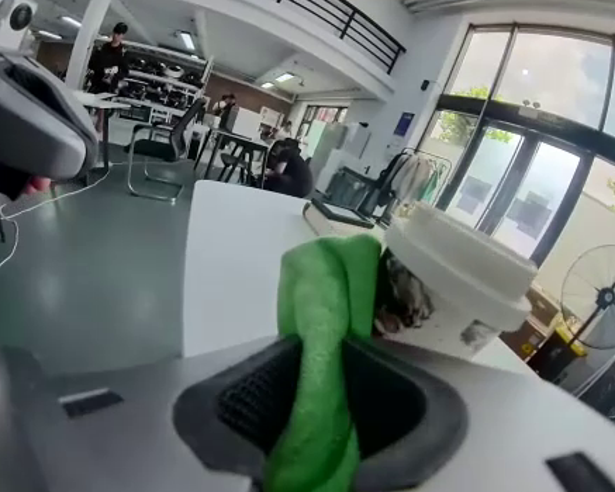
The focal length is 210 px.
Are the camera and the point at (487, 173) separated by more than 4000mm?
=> No.
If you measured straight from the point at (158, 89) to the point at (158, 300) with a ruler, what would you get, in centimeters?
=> 365.4
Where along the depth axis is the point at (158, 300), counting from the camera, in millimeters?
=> 1045
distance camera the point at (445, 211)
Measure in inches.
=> 116.2
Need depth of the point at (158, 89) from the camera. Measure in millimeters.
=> 2602
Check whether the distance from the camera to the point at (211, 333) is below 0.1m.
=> No.
